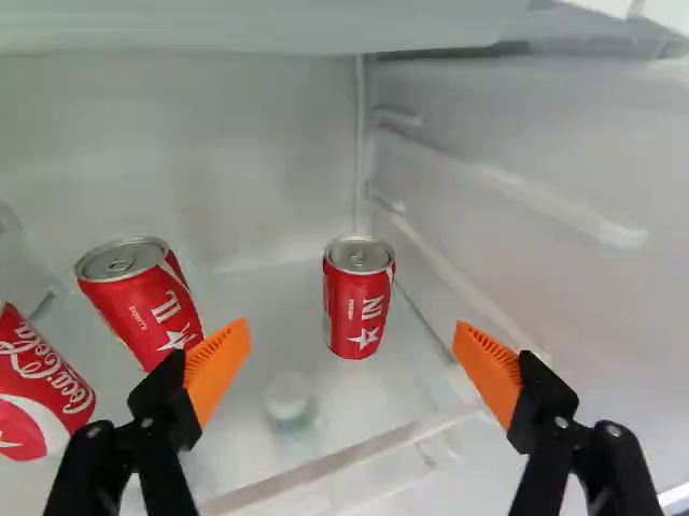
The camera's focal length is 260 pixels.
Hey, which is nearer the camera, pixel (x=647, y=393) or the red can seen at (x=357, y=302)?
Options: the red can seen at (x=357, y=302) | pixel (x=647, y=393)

pixel (x=647, y=393)

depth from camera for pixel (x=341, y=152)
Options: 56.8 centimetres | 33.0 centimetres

33.0 centimetres

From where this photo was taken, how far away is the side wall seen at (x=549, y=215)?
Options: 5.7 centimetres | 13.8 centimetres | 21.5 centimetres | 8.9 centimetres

13.8 centimetres

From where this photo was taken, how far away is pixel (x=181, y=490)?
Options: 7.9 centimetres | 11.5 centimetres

7.9 centimetres

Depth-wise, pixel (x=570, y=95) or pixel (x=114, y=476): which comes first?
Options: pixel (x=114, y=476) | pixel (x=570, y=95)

pixel (x=114, y=476)

